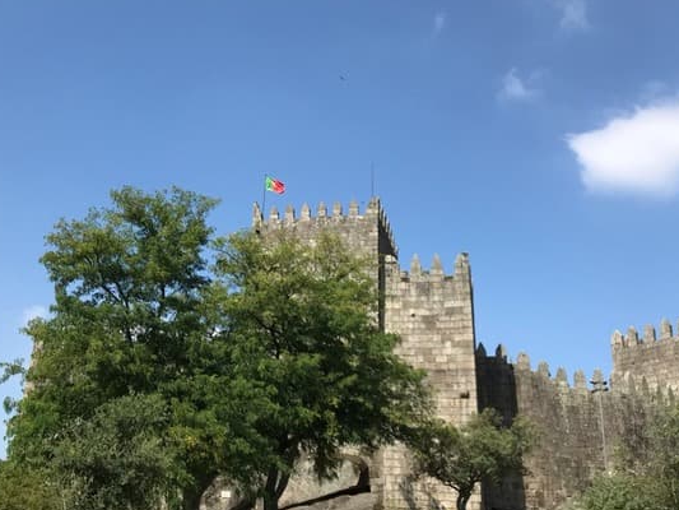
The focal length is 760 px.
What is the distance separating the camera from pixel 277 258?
93.2ft

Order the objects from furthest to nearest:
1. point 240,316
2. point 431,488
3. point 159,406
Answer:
point 431,488 → point 240,316 → point 159,406

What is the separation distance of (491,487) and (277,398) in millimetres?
14798

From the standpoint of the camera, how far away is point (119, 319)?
23.6 meters

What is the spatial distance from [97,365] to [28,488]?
3.98m

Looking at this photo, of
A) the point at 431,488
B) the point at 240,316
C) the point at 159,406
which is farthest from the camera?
the point at 431,488

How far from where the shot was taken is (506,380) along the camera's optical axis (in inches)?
1501

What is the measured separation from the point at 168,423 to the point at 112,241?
604cm

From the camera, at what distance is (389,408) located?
92.6 ft

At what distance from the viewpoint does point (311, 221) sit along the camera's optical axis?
38.4 meters

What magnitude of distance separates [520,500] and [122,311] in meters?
22.3

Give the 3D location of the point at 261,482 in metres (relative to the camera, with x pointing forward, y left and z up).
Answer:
(26.29, 2.70, -7.82)

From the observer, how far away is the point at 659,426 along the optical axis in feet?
55.9

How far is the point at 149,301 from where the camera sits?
80.5ft

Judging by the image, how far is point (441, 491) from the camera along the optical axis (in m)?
33.6

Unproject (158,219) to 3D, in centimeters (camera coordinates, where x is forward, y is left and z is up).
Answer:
(2529, 609, 117)

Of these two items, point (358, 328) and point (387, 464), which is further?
point (387, 464)

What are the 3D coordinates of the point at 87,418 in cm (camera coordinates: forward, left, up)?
(2254, 757, -491)

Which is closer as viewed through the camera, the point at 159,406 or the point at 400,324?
the point at 159,406

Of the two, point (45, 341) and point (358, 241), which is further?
point (358, 241)

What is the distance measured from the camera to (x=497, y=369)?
38212 millimetres

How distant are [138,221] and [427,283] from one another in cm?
1663

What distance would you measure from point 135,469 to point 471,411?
1991 centimetres
